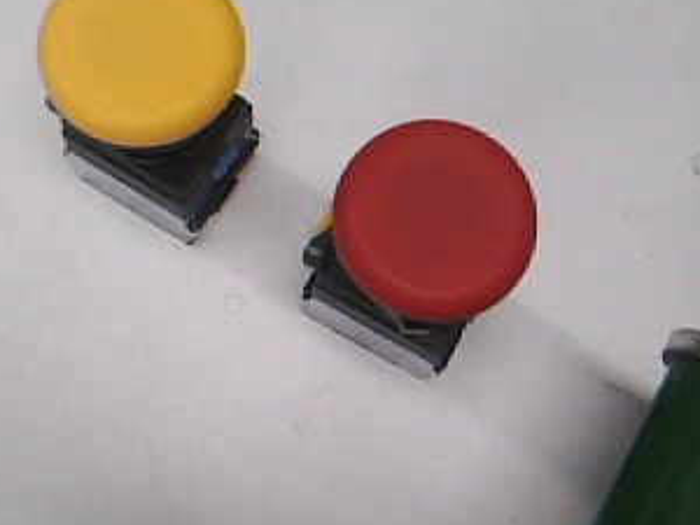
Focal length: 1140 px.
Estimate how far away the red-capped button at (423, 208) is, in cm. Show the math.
Real span ≈ 3.8 cm
Opposite edges: (364, 149), (508, 293)
Apparent span = √((508 − 364)² + (293 − 149)²) = 204 px
Distance = focal length × real span ÷ apparent span = 1140 × 3.8 ÷ 204 = 21.2 cm
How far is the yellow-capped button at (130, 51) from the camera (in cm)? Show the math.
Real span ≈ 3.8 cm
Opposite edges: (40, 51), (243, 51)
Apparent span = 243 − 40 = 203 px
Distance = focal length × real span ÷ apparent span = 1140 × 3.8 ÷ 203 = 21.3 cm
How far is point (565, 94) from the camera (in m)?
0.303
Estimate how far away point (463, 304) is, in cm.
20.8
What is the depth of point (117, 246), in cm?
27.9
